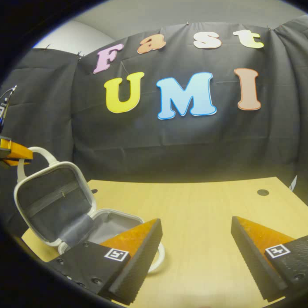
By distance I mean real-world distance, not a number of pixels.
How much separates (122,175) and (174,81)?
30.70 inches

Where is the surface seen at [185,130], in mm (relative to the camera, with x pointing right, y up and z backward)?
(177, 152, -778)

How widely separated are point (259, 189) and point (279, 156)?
13.82 inches

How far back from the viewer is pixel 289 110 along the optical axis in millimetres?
497

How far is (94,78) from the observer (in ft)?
3.207

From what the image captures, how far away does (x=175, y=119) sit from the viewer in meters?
0.790

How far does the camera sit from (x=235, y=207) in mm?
420

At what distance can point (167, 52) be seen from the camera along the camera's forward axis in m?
0.730

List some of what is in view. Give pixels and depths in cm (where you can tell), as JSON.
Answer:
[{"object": "wooden table", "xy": [199, 205], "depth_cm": 48.6}, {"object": "small white suitcase", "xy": [54, 201]}, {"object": "lid handle", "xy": [41, 151]}]

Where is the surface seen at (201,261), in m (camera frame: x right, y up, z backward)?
(0.090, -0.304, -0.239)

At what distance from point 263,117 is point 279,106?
14.6 centimetres

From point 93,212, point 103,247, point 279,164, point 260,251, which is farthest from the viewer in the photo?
point 279,164

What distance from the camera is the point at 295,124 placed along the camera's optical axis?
1.621 ft

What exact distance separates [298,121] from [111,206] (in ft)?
3.714

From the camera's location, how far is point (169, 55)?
2.392 ft

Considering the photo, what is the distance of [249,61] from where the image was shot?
21.21 inches

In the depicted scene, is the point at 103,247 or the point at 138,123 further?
the point at 138,123

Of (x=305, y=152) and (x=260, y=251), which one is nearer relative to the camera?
(x=260, y=251)
